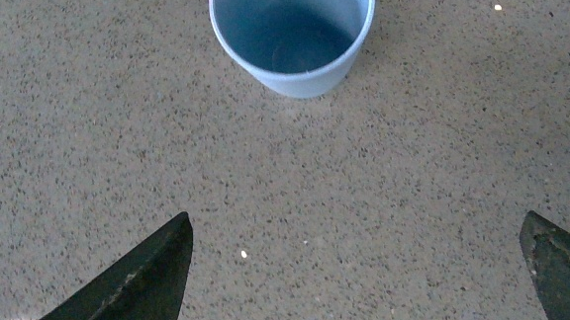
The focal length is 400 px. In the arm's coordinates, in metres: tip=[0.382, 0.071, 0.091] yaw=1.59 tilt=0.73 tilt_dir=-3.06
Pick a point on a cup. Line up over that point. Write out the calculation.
Cup: at (294, 8)
Where the gripper would land: (340, 225)
Offset right in the image ~ -0.031 m
Offset up in the image ~ 0.140 m
Image right, in the arm's axes = (cos(yaw), sin(yaw)) = (cos(1.59), sin(1.59)) = (-0.019, 1.000)
Image up, in the arm's axes = (-sin(yaw), cos(yaw)) = (-1.000, -0.019)
Move = offset right * image right + offset up * image up = -0.031 * (-0.019, 1.000) + 0.140 * (-1.000, -0.019) = (-0.139, -0.034) m
Goal = tip + move = (0.382, 0.071) + (-0.139, -0.034) = (0.243, 0.037) m
Length of the move = sqrt((-0.139)**2 + (-0.034)**2) = 0.143 m
Lined up to begin with (within 0.02 m)? 0.143 >= 0.02, so no
